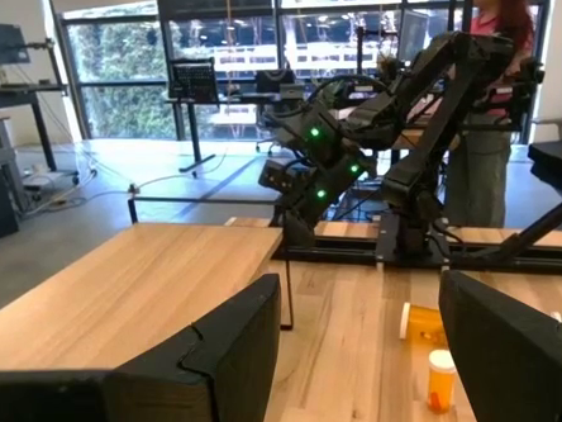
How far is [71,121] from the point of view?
4955mm

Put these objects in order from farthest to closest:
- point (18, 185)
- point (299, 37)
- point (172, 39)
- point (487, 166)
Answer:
point (172, 39)
point (299, 37)
point (18, 185)
point (487, 166)

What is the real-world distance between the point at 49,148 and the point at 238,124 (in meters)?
1.804

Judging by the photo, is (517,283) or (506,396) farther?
(517,283)

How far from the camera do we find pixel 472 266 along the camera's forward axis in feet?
2.161

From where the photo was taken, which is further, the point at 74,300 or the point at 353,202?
the point at 353,202

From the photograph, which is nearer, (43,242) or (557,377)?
(557,377)

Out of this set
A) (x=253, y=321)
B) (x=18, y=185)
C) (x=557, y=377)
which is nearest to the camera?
(x=557, y=377)

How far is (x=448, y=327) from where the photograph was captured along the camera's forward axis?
9.4 centimetres

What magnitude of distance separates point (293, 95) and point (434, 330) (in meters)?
3.621

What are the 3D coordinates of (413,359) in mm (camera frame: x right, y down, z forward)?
(159, 178, 474)

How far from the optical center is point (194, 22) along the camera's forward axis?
432.3cm

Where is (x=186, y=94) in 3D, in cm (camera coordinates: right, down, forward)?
(-92.6, -116.1, 422.0)

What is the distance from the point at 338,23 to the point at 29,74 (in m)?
2.783

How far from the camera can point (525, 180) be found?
3.204 meters

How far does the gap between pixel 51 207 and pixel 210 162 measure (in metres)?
1.587

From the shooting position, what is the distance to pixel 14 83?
369.6 cm

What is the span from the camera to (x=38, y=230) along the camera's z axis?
3.167m

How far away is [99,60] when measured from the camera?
15.934ft

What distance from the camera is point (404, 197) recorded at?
636mm

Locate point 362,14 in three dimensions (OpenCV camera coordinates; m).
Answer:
(0.768, -1.831, 3.787)

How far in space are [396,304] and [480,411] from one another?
0.532m

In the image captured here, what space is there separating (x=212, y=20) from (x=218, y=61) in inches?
15.39
